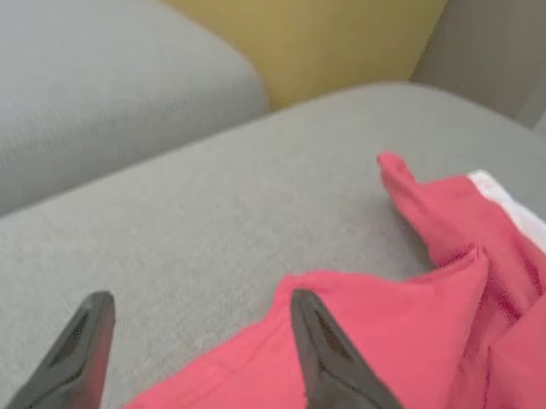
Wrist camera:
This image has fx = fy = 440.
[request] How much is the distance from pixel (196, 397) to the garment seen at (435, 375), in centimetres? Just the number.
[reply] 9.8
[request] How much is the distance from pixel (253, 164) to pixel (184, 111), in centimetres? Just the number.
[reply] 18.3
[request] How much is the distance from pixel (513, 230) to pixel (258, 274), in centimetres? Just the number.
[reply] 16.9
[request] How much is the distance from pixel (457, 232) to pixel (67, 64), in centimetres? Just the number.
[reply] 39.9
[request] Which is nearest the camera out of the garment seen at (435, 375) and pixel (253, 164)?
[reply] garment seen at (435, 375)
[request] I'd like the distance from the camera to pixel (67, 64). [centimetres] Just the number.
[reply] 45.3
